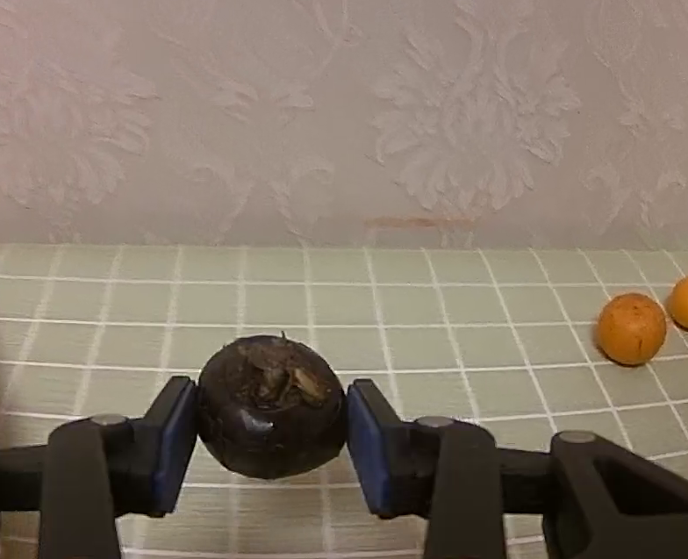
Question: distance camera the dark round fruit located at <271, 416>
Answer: Its depth is about 13.0 cm.

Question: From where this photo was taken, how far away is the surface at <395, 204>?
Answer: That's 41.4 cm.

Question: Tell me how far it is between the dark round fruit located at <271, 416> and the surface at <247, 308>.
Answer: I'd say 22.1 cm.

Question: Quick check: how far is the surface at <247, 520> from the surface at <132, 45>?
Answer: About 25.6 cm apart.

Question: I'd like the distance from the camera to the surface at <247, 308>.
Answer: It's about 34.7 cm away.

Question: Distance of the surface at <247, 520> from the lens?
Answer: About 24.3 cm.

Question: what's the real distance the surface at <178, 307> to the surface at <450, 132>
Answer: That's roughly 19.2 cm.

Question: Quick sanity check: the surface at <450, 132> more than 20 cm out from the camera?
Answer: yes

